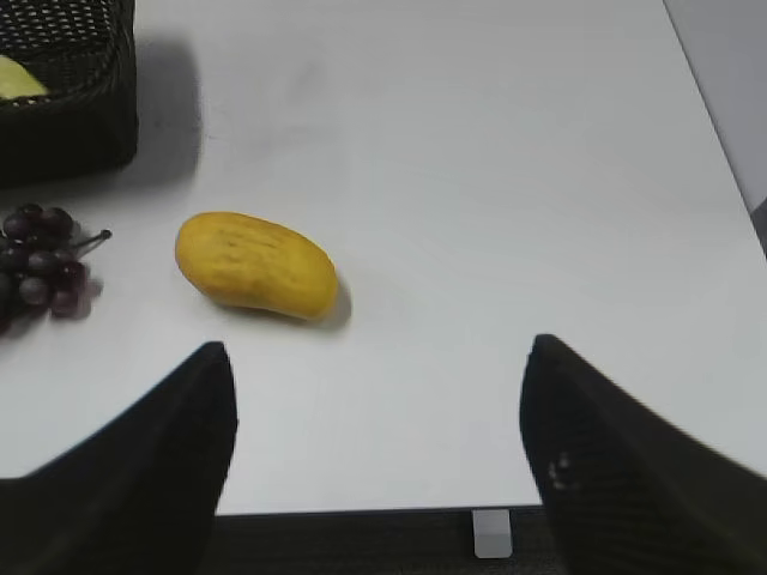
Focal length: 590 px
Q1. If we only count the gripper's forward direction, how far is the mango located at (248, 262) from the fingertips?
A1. Roughly 9 inches.

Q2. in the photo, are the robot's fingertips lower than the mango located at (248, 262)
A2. Yes.

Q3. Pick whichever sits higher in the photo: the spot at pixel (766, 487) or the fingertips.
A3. The fingertips.

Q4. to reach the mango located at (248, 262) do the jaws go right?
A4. no

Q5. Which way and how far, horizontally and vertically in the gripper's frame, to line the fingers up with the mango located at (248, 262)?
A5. Left by 3 inches, down by 3 inches.

